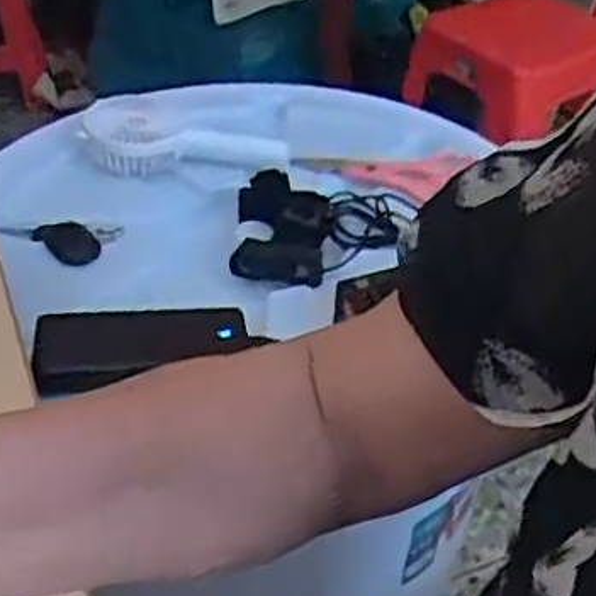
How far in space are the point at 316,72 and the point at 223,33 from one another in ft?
0.730

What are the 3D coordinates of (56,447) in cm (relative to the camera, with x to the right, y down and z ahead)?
(-7.7, 4.8, 30.2)

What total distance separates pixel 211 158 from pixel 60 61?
202.6 centimetres

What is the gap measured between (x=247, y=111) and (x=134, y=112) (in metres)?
0.137

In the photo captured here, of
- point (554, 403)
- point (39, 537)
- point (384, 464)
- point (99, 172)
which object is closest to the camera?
point (39, 537)

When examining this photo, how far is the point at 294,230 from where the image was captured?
0.852m

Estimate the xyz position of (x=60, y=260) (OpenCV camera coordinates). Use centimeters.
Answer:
(-20.9, -3.2, 83.6)

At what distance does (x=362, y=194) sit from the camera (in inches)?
36.48

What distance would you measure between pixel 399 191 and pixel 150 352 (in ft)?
1.083

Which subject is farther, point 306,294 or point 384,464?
point 306,294

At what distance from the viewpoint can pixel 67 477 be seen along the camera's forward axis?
0.302m

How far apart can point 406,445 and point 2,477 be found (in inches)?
6.51

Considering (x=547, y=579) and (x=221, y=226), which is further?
(x=221, y=226)

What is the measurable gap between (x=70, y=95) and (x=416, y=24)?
108.9cm

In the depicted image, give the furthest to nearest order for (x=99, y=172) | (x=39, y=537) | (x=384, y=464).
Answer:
(x=99, y=172)
(x=384, y=464)
(x=39, y=537)

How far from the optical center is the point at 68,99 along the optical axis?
2.810 m

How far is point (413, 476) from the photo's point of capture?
0.397 m

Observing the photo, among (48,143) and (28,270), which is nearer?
(28,270)

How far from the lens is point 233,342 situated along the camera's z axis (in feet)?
2.398

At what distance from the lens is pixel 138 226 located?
884 mm

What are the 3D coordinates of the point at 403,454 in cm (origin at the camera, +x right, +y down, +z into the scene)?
(4.3, 6.4, 38.5)

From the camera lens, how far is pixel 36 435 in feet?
0.984

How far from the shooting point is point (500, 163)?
1.260 ft
